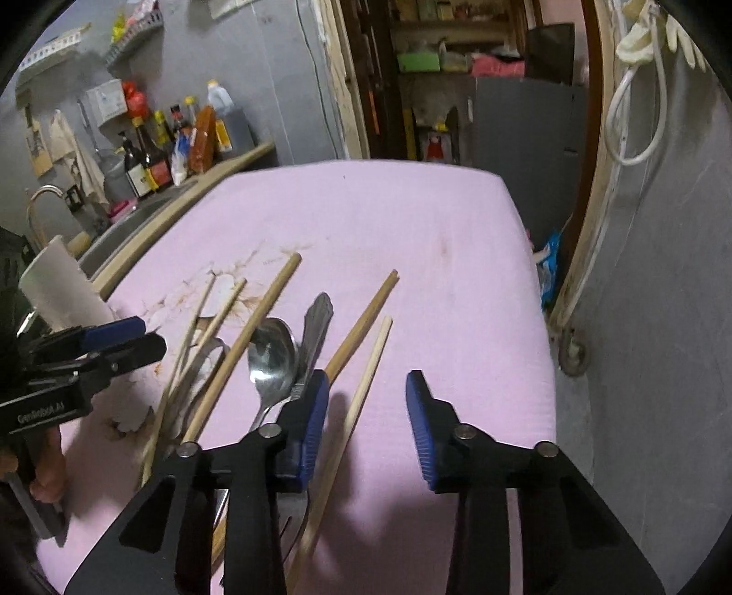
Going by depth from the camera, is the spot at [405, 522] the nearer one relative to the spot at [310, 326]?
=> yes
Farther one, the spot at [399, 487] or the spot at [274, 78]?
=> spot at [274, 78]
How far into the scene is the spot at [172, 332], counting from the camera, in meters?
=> 0.20
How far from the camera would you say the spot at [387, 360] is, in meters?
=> 0.15
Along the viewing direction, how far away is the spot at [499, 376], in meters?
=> 0.13
